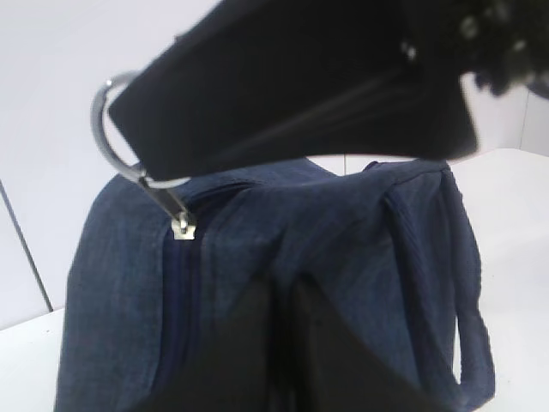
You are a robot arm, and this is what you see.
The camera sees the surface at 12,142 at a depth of 15.2 inches.
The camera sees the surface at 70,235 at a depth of 17.8 inches.
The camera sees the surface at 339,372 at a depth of 2.8 inches.
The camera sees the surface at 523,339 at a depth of 14.1 inches.
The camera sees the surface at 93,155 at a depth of 16.8 inches.
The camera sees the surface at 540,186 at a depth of 24.0 inches.
